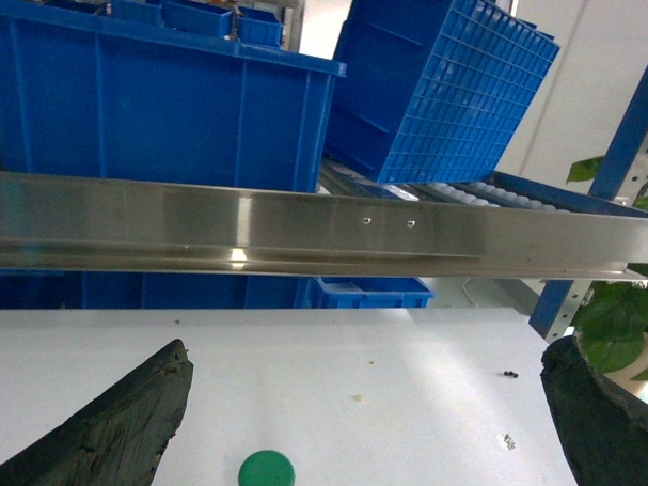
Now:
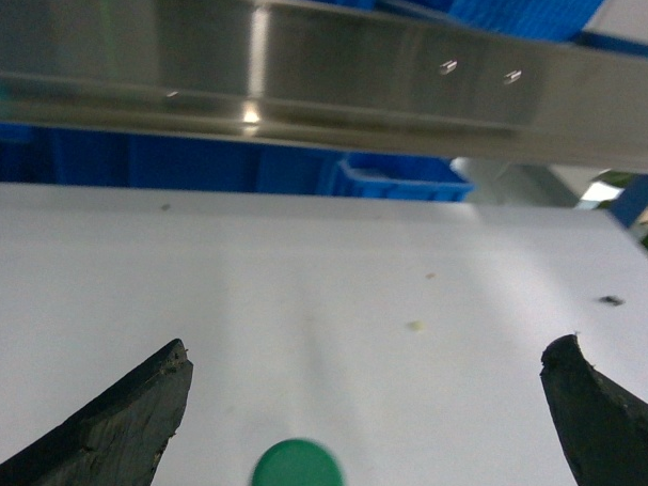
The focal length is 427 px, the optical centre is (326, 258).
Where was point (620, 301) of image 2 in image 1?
[517, 375]
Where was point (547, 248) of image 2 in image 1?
[464, 338]
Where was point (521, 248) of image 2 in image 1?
[443, 339]
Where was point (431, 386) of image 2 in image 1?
[366, 438]
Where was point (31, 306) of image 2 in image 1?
[84, 392]
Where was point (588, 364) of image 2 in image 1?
on the gripper
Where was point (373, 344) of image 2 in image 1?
[324, 411]
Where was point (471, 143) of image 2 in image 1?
[390, 266]
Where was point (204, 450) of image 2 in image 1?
[204, 482]
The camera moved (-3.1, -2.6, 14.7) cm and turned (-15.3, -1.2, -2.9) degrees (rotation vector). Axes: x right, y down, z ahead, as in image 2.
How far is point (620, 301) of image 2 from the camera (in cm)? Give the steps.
Same point in image 1: (517, 375)
Lens distortion: small
Corrected for the turn = (517, 375) rotated by (15.3, 1.2, 2.9) degrees = (517, 268)
Disparity in x = 517 - 620 = -103 px
Pixels from centre = 517 - 326 = 191 px
Depth = (focal length × move right - pixels from centre × move ahead) / disparity = (427 × (-3.1) - 191 × 14.7) / (-103) = (-1323.7 - 2807.7) / (-103) = -4131.4 / (-103) = 40.1 cm
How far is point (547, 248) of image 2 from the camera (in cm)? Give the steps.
Same point in image 1: (464, 338)
Lens distortion: small
Corrected for the turn = (464, 338) rotated by (15.3, 1.2, 2.9) degrees = (470, 230)
Disparity in x = 470 - 547 = -77 px
Pixels from centre = 470 - 326 = 144 px
Depth = (focal length × move right - pixels from centre × move ahead) / disparity = (427 × (-3.1) - 144 × 14.7) / (-77) = (-1323.7 - 2116.8) / (-77) = -3440.5 / (-77) = 44.7 cm
